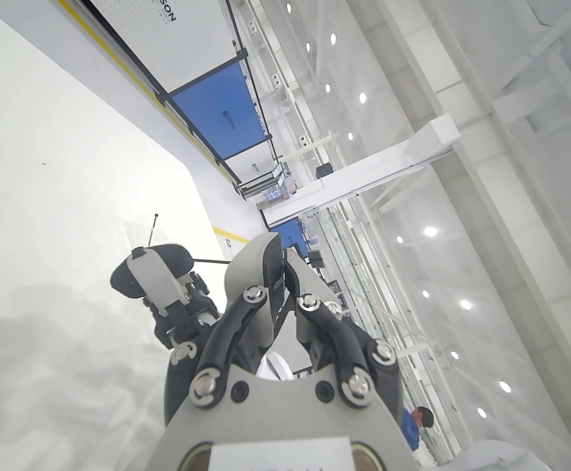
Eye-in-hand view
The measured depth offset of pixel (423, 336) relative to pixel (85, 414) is 4.32 meters.
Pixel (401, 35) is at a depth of 2.58 meters.
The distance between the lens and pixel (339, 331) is 0.08 meters.
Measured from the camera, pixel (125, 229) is 0.33 meters away.
